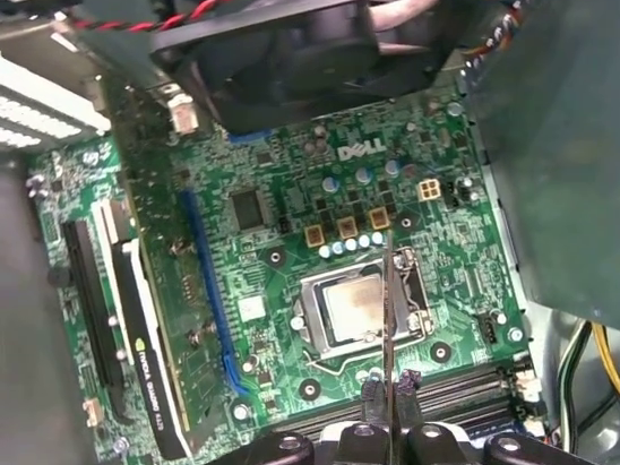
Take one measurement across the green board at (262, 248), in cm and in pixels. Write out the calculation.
Physical size ≈ 24.2 cm
Edge pixels: (61, 297), (486, 194)
Size in pixels = √((486 - 61)² + (297 - 194)²) = 437 px
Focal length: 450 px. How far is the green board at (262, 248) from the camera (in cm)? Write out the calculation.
Distance from the camera = focal length · physical size / size in pixels = 450 · 24.2 / 437 = 24.9 cm
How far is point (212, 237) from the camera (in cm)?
24.8
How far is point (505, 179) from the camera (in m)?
0.25
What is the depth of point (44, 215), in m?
0.24
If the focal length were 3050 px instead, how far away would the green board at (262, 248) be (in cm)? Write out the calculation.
Distance from the camera = focal length · physical size / size in pixels = 3050 · 24.2 / 437 = 168.9 cm
